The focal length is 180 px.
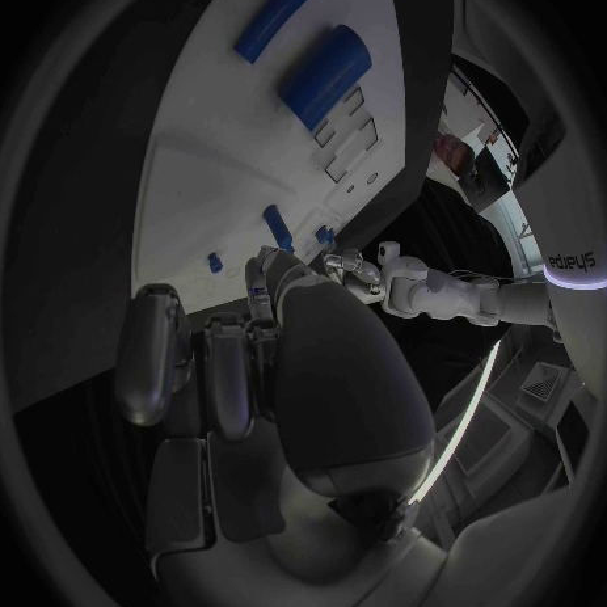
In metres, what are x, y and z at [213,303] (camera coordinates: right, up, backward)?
(-0.156, 0.000, -0.282)

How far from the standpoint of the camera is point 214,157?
9.5 cm

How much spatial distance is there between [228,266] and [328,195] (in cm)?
16.2

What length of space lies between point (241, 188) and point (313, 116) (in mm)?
72

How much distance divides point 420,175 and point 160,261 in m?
0.61

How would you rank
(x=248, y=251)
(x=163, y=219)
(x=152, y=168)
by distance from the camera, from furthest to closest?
(x=248, y=251), (x=163, y=219), (x=152, y=168)

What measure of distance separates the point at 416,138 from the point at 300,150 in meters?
0.25

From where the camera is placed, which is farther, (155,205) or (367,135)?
(367,135)

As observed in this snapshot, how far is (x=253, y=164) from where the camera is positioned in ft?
0.42

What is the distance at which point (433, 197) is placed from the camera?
101.0cm

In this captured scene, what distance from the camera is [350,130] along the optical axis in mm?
135

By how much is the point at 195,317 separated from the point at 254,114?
0.894 ft

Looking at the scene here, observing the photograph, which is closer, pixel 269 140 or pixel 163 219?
pixel 163 219

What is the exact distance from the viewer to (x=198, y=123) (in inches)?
2.95

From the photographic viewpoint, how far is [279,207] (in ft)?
0.59

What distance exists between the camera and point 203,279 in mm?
210

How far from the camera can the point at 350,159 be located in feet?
0.55

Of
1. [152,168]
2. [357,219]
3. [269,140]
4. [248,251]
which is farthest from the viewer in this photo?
[357,219]

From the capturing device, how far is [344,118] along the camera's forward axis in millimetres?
124

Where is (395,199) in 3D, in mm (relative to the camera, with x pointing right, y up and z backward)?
(275, 247, -454)

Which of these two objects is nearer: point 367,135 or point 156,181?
point 156,181

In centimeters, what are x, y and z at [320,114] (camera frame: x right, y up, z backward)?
(1.2, 9.9, -9.0)
